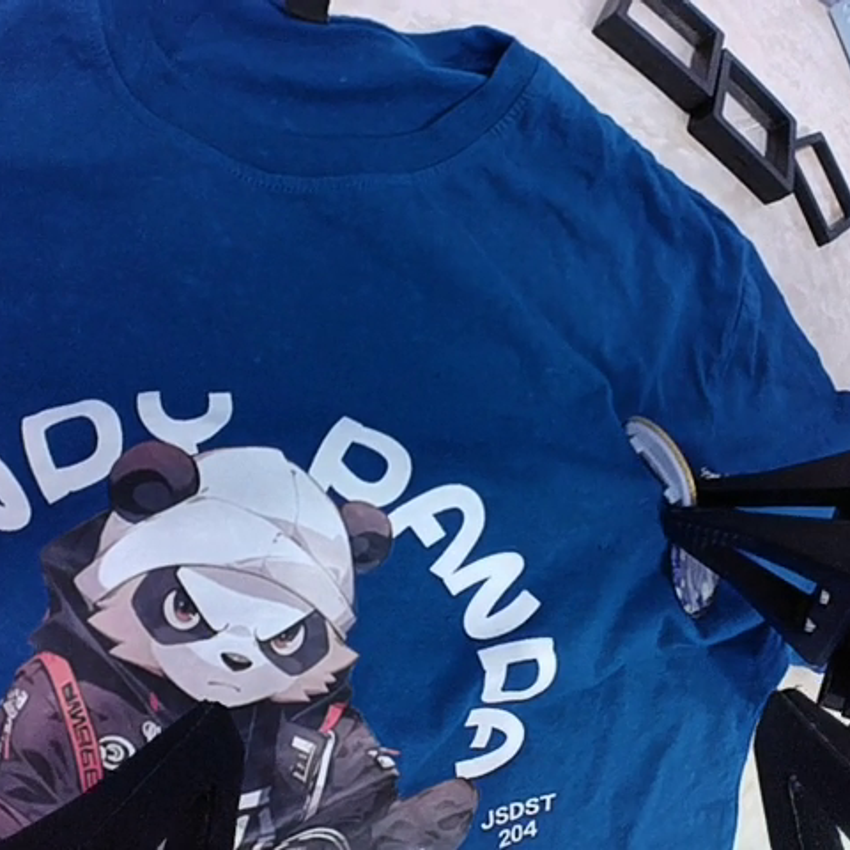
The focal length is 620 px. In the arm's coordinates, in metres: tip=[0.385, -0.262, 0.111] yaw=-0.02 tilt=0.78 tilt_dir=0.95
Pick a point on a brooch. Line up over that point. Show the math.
Brooch: pixel (661, 457)
Spot straight below the gripper: (329, 645)
Gap right in the picture ≈ 0.124 m
Gap up in the picture ≈ 0.064 m
Picture right, in the arm's axes = (cos(yaw), sin(yaw)) = (cos(-0.02), sin(-0.02)) = (1.000, -0.020)
Picture up, in the arm's axes = (-sin(yaw), cos(yaw)) = (0.020, 1.000)
Move = gap right × picture right + gap up × picture up = 0.124 × (1.000, -0.020) + 0.064 × (0.020, 1.000) = (0.125, 0.062) m
Target = tip + move = (0.385, -0.262) + (0.125, 0.062) = (0.510, -0.200) m
Length of the move = √(0.125² + 0.062²) = 0.140 m
Lined up before moving (within 0.02 m)? 0.140 ≥ 0.02, so no
